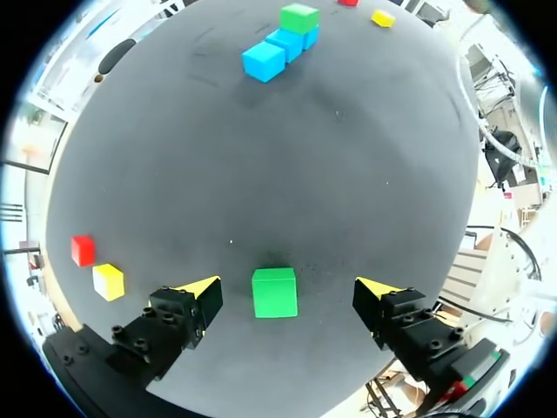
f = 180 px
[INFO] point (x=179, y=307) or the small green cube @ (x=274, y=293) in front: Point (x=179, y=307).
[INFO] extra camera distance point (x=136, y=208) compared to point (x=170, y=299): 3.1 inches.
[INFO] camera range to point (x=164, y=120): 5.7 inches.
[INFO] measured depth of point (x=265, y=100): 5.9 inches.
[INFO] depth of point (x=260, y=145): 5.9 inches.
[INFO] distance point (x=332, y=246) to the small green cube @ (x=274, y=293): 2.5 inches.
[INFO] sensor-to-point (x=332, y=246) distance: 5.8 inches.
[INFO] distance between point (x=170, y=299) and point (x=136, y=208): 5.4 inches.
